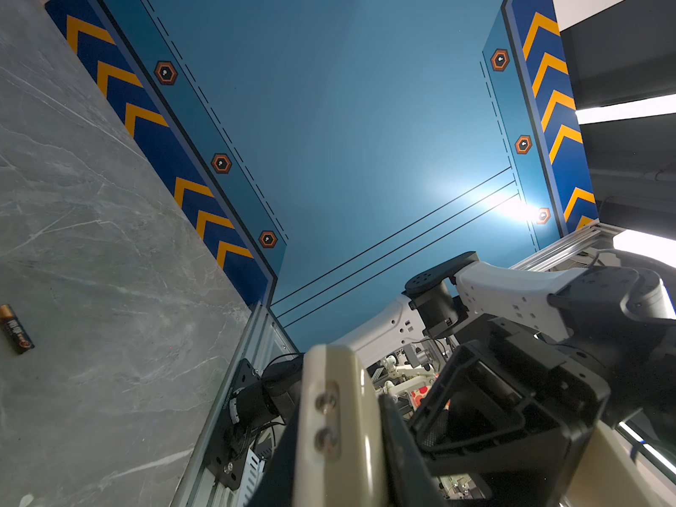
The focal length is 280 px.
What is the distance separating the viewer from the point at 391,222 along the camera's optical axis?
0.74 m

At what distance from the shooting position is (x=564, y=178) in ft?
2.39

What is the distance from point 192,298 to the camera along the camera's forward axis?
0.51 metres

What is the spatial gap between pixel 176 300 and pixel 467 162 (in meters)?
0.69

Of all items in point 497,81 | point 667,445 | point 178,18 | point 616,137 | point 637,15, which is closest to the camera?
point 667,445

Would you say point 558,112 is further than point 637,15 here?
No

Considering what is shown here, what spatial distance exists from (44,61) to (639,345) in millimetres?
792

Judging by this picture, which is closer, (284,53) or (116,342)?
(116,342)

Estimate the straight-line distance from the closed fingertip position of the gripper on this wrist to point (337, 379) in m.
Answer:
0.03

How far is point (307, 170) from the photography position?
68.3 cm

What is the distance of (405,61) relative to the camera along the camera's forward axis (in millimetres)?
626

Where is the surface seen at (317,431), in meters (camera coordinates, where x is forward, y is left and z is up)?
(0.066, 0.005, -0.038)

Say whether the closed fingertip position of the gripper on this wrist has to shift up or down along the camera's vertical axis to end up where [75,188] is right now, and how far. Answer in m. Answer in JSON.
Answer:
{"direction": "up", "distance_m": 0.132}

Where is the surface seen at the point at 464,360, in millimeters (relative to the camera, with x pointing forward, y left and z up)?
(178, -80, -63)

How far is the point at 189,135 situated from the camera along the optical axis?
0.64m

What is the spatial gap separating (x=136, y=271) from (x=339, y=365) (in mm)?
455

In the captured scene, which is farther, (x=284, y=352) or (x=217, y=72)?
(x=284, y=352)

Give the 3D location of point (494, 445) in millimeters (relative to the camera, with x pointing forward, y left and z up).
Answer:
(136, -76, -87)

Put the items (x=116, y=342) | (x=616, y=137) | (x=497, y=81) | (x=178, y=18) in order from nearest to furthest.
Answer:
(x=116, y=342)
(x=178, y=18)
(x=497, y=81)
(x=616, y=137)

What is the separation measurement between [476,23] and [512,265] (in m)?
0.57

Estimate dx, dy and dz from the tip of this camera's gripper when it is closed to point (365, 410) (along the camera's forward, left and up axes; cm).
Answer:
(-2.4, -0.5, 1.3)

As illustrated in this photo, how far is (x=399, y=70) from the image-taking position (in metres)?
0.63

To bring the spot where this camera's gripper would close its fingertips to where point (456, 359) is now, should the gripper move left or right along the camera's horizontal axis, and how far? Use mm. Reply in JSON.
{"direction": "right", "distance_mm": 72}

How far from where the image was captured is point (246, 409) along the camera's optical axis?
45.6 cm

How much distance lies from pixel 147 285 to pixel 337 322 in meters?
0.49

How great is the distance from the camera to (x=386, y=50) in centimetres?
61.7

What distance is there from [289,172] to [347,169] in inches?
5.49
